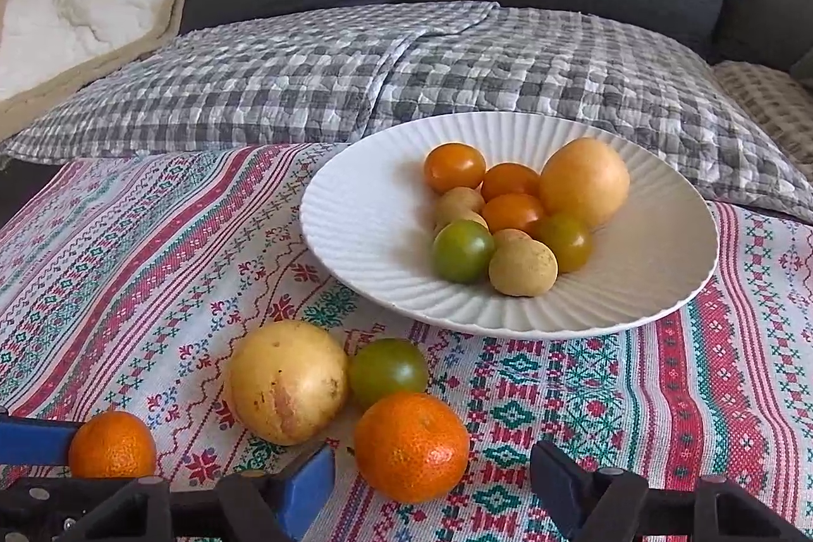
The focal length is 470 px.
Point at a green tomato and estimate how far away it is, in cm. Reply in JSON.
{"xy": [389, 372], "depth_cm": 16.9}
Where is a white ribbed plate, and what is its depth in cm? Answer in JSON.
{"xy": [360, 241], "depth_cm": 21.6}
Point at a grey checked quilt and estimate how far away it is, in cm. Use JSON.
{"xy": [373, 70], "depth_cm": 33.7}
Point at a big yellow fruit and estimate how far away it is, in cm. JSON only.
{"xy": [287, 380], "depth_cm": 15.8}
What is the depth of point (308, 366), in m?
0.16
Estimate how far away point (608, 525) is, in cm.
7.2
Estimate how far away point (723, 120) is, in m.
0.28
